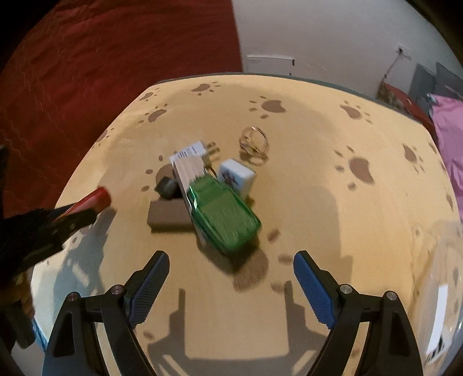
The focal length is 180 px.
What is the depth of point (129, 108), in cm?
35.2
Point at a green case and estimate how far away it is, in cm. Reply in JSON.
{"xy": [229, 222], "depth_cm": 13.6}
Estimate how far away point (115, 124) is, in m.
0.33
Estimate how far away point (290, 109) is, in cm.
24.5
